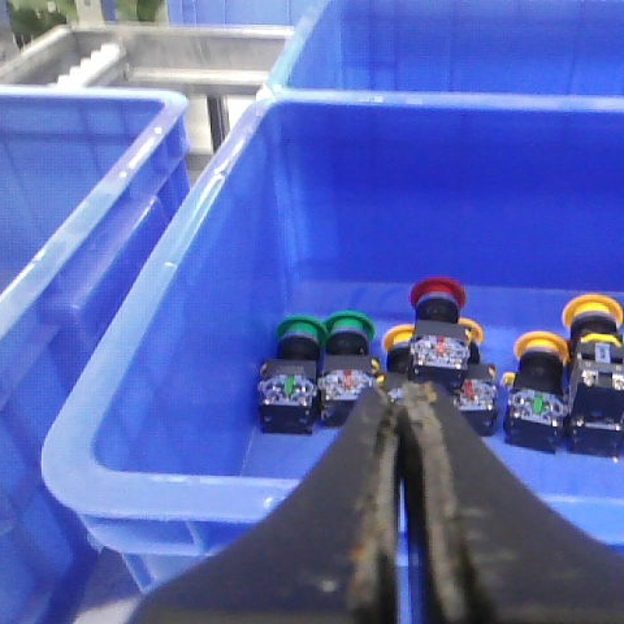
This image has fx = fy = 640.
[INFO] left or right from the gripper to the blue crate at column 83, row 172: left
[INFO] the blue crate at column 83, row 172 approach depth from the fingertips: 14.4 in
